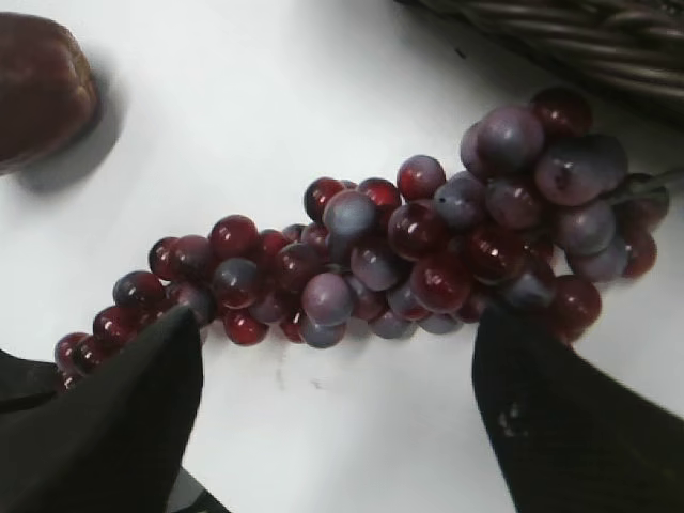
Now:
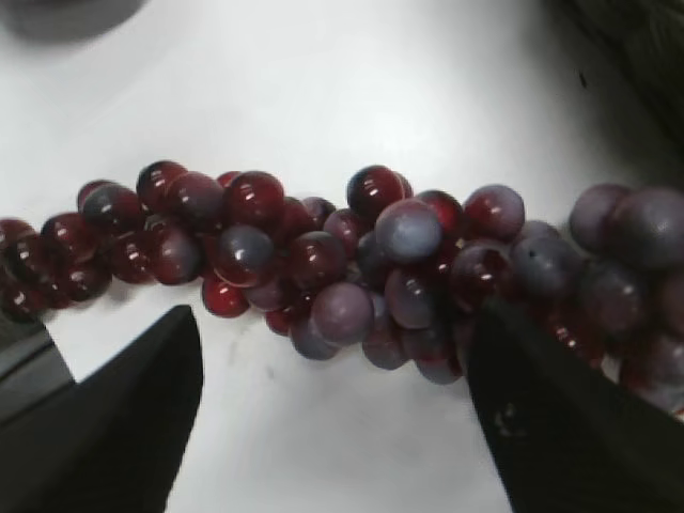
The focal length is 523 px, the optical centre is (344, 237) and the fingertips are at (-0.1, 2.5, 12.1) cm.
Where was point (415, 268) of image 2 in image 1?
[367, 241]
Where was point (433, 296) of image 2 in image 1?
[384, 256]
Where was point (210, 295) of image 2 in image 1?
[231, 330]
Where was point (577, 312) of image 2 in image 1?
[495, 226]
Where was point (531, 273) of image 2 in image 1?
[448, 212]
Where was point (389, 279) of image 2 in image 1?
[351, 258]
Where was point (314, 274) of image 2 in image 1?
[295, 276]
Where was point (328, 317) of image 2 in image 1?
[314, 303]
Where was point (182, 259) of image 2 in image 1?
[196, 306]
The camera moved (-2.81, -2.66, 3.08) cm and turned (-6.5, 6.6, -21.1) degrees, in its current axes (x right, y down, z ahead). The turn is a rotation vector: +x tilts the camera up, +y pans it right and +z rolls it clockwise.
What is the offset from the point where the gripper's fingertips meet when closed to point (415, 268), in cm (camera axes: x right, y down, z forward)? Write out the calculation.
Same point in image 1: (367, 241)
Lens distortion: small
Without the rotation = (367, 241) rotated by (6.5, -6.6, 21.1) degrees = (316, 180)
Parallax in x = 316 - 415 = -99 px
Pixels from centre = 316 - 344 = -28 px
Depth = (focal length * move right - pixels from centre * move ahead) / parallax = (523 * (-2.81) - (-28) * 3.08) / (-99) = (-1469.63 - (-86.24)) / (-99) = -1383.39 / (-99) = 14.0 cm
Right of the camera = (x - centre x) * depth / focal length = (415 - 344) * 14.0 / 523 = 1.9 cm
Down from the camera = (y - centre y) * depth / focal length = (268 - 237) * 14.0 / 523 = 0.8 cm
Offset = (right, down, depth) - fingertips = (1.9, 0.8, 14.0) - (-0.1, 2.5, 12.1) = (2.0, -1.7, 1.9) cm
Would the fingertips close on that exact spot? no
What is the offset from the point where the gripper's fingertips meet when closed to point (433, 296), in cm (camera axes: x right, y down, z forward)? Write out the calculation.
Same point in image 1: (384, 256)
Lens distortion: small
Without the rotation = (384, 256) rotated by (6.5, -6.6, 21.1) degrees = (326, 200)
Parallax in x = 326 - 433 = -107 px
Pixels from centre = 326 - 344 = -18 px
Depth = (focal length * move right - pixels from centre * move ahead) / parallax = (523 * (-2.81) - (-18) * 3.08) / (-107) = (-1469.63 - (-55.44)) / (-107) = -1414.19 / (-107) = 13.2 cm
Right of the camera = (x - centre x) * depth / focal length = (433 - 344) * 13.2 / 523 = 2.2 cm
Down from the camera = (y - centre y) * depth / focal length = (296 - 237) * 13.2 / 523 = 1.5 cm
Offset = (right, down, depth) - fingertips = (2.2, 1.5, 13.2) - (-0.1, 2.5, 12.1) = (2.3, -1.0, 1.1) cm
Would the fingertips close on that exact spot? maybe
